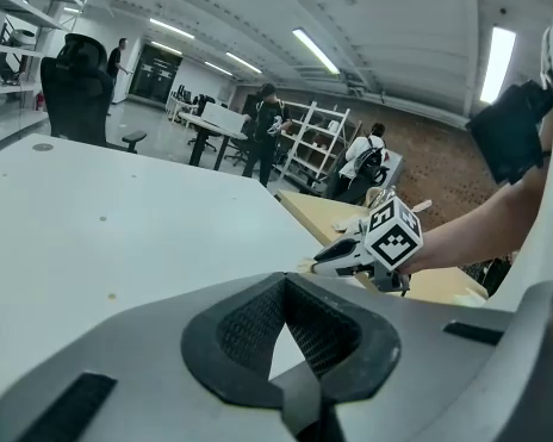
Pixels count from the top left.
### Along the viewing direction, how far away is the spot at pixel 408,124? A rough figure will do.
2.7 meters

### depth check: the spot at pixel 157,45 beyond the spot at pixel 407,188? Reply YES or NO.
YES

### i need the depth for the spot at pixel 314,106
A rough figure will do.
3.5 meters

### Tell me the distance from the viewpoint to the spot at pixel 202,213. A rough figure will do.
0.4 meters

